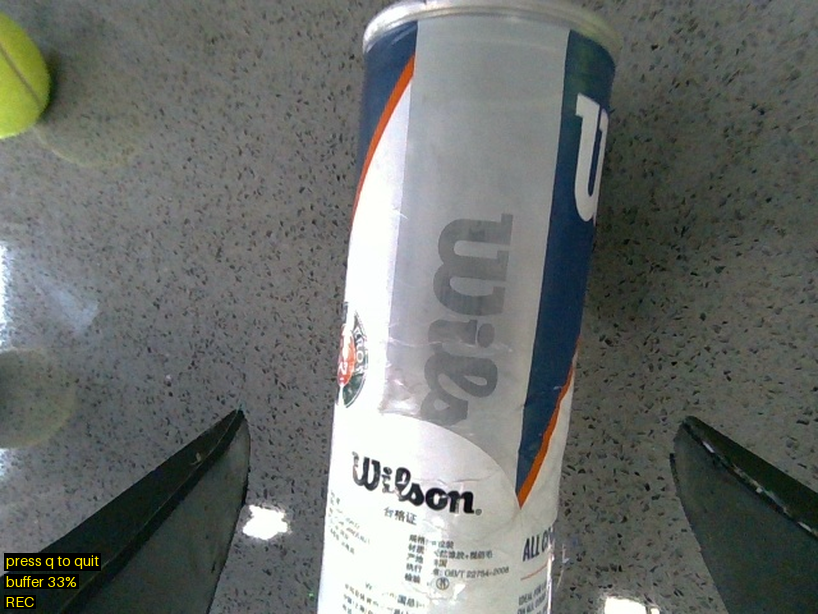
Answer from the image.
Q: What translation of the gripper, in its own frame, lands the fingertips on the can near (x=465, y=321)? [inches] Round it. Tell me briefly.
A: Roughly 0 inches to the right, 0 inches up and 1 inch forward.
